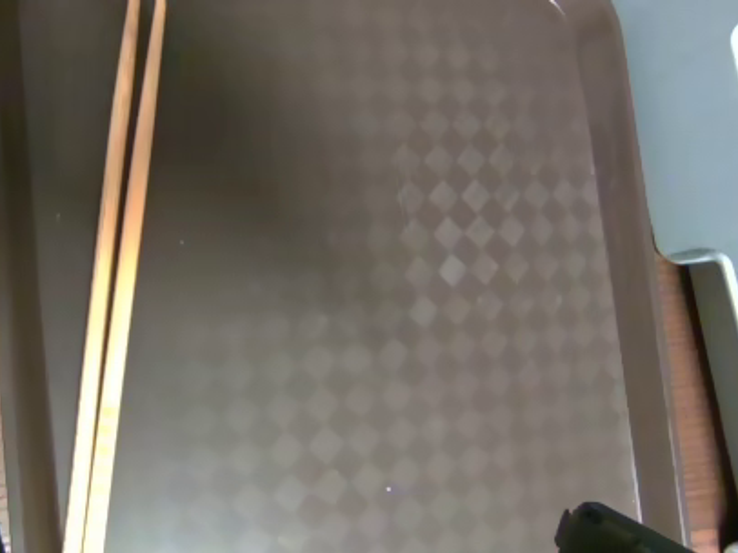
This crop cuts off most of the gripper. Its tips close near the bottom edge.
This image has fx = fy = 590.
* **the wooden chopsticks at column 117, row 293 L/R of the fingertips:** Left
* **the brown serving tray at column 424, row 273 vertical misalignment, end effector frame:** Down 2.5 centimetres
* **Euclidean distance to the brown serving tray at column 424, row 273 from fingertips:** 19.7 centimetres
